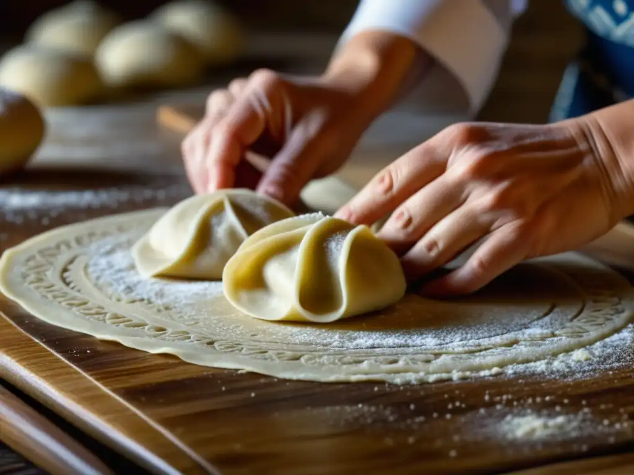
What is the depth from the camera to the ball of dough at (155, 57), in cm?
145.3
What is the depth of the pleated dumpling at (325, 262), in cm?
80.9
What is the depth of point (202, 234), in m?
0.863
